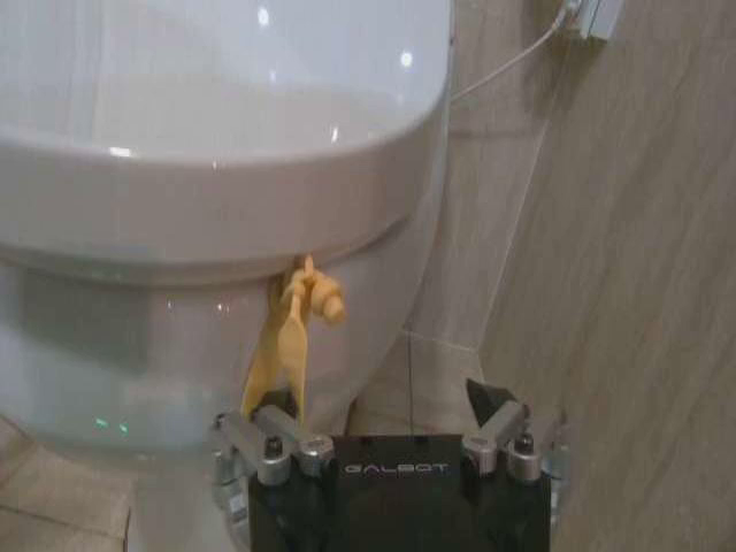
Does the camera see the point at column 469, row 67 from a shorter distance than the point at column 184, row 344? True or false? Answer: false
depth from camera for the point at column 182, row 372 Answer: about 7.1in
Determine whether the point at column 699, row 101 is positioned at a distance of less than 8.7in from the camera. True or false? Answer: false
How far does the point at column 184, row 344 sit from the point at column 182, row 372? Answer: about 0.5in
i need the depth for the point at column 649, row 130 Answer: about 20.4in
Estimate the true distance between the point at column 699, row 101 and the point at column 469, row 67. Answer: about 16.4in
What's the camera depth reading for the point at column 612, row 451? Answer: about 18.5in
